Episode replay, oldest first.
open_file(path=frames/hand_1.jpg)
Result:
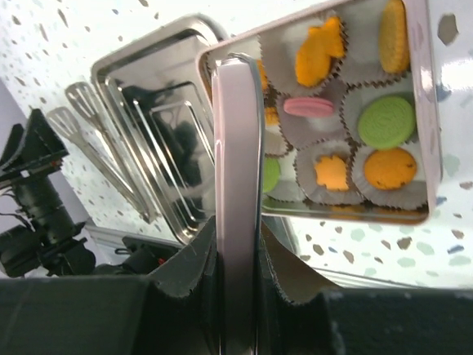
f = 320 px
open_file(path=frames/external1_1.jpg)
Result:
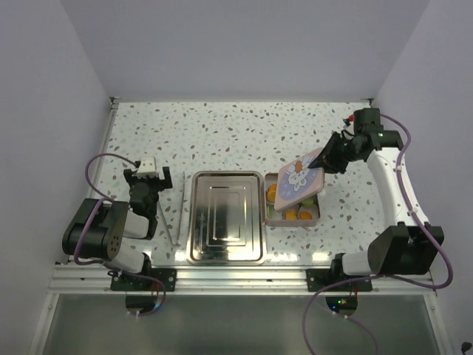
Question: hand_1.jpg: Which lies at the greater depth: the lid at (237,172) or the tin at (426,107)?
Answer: The tin.

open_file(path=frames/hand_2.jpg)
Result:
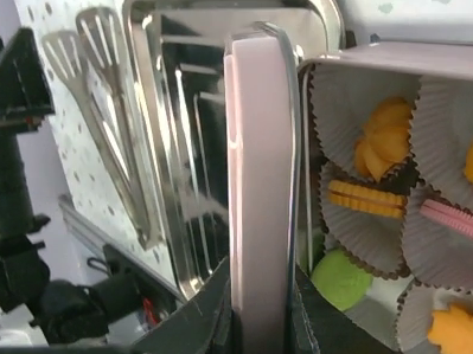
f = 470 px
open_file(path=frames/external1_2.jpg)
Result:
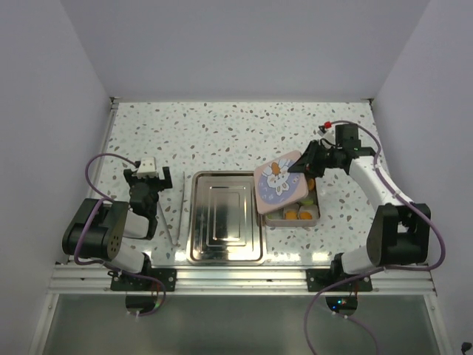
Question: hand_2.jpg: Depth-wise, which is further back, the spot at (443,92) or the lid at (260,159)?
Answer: The spot at (443,92).

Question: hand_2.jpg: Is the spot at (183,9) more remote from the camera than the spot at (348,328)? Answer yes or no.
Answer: Yes.

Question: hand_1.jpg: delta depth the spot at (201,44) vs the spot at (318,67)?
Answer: Approx. 9.1 cm.

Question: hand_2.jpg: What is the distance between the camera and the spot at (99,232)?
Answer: Approx. 76.4 cm.

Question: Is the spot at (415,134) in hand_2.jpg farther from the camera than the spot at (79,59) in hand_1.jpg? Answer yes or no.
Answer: No.

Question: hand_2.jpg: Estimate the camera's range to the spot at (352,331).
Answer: Approx. 8.4 cm.

